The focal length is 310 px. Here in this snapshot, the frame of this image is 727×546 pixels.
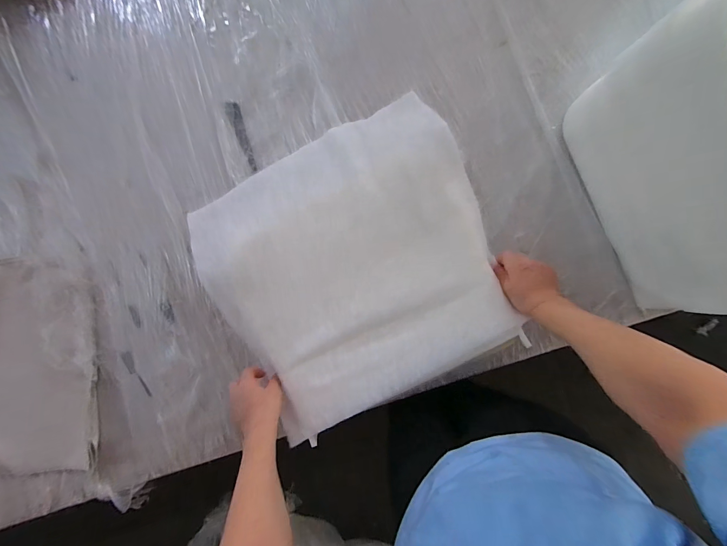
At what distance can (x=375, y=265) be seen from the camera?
56.4cm

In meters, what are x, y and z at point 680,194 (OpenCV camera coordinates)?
(0.452, -0.112, 0.445)

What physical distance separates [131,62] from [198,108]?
186 mm

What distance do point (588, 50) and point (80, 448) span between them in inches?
52.10

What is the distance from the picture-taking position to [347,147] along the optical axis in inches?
23.95

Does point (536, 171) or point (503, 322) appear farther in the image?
point (536, 171)

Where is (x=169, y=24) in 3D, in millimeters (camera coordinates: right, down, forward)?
(-414, -531, 669)

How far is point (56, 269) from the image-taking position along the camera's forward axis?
681mm

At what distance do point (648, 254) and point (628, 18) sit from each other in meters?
0.463

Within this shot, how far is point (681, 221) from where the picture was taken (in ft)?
1.495

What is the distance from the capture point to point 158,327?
0.687 meters

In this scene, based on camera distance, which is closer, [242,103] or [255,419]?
[255,419]

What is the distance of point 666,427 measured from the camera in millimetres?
323

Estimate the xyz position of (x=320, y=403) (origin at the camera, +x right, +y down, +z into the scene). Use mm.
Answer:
(-79, 242, 581)

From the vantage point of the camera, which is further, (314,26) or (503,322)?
(314,26)

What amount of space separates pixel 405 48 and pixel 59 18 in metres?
0.768

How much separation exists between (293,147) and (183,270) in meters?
0.359

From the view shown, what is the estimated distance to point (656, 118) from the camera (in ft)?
1.463

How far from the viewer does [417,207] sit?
55.5 cm

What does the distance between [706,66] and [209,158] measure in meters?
0.791

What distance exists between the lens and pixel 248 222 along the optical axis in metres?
0.603
